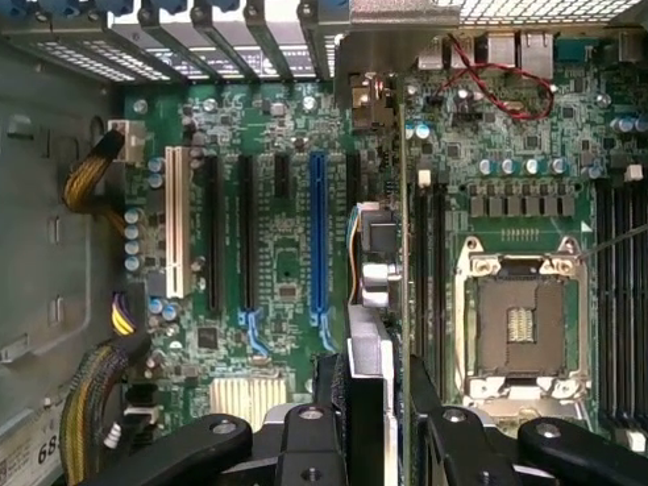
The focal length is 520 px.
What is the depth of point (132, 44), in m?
0.23
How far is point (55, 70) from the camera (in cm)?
25.1
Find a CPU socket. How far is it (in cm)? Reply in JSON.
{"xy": [520, 315], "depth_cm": 29.7}
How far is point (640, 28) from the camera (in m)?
0.27
